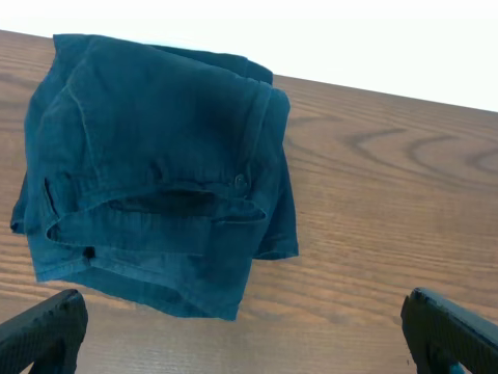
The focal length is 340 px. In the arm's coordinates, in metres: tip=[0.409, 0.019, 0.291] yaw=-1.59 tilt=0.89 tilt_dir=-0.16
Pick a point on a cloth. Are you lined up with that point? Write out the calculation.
Cloth: at (155, 204)
Spot straight below the gripper: (195, 331)
Gap right in the picture ≈ -0.053 m
Gap up in the picture ≈ 0.121 m
Picture right, in the arm's axes = (cos(yaw), sin(yaw)) = (cos(-1.59), sin(-1.59)) = (-0.019, -1.000)
Picture up, in the arm's axes = (-sin(yaw), cos(yaw)) = (1.000, -0.019)
Move = gap right · picture right + gap up · picture up = -0.053 · (-0.019, -1.000) + 0.121 · (1.000, -0.019) = (0.122, 0.051) m
Target = tip + move = (0.409, 0.019) + (0.122, 0.051) = (0.531, 0.070) m
Distance to move = √(0.122² + 0.051²) = 0.132 m
Lined up (within 0.02 m)? 0.132 ≥ 0.02, so no
